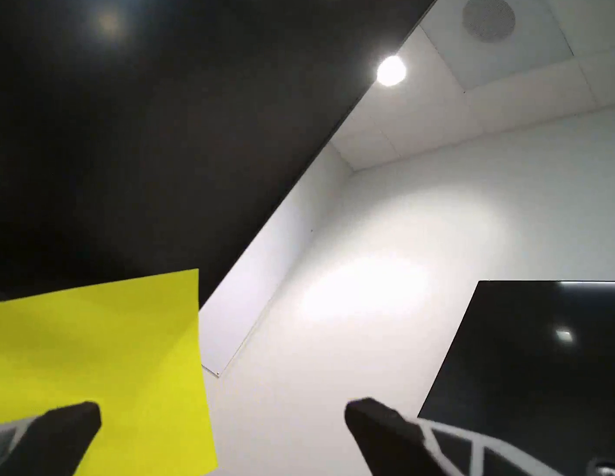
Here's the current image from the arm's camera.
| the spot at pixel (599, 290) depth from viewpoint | 1.27 meters |
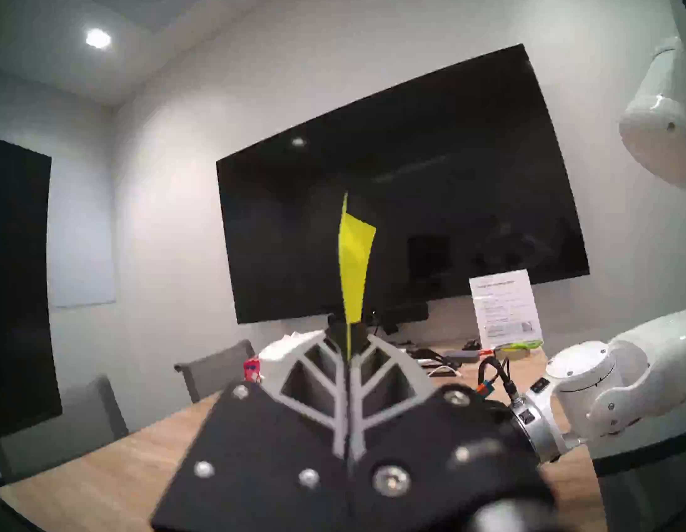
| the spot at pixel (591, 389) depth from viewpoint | 0.27 meters |
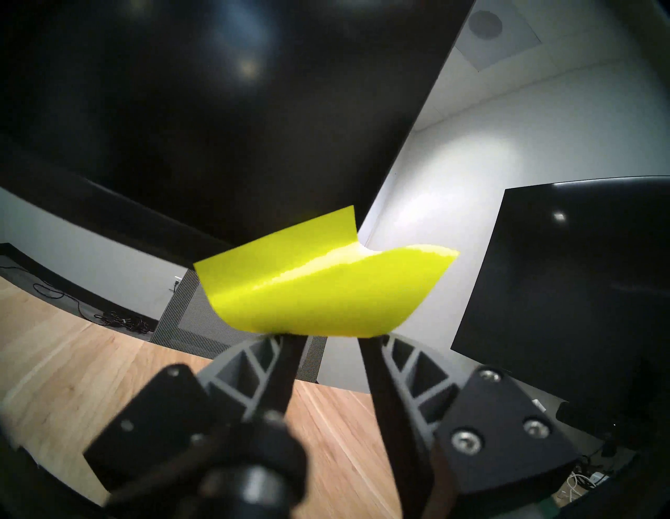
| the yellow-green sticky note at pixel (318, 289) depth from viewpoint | 0.10 meters |
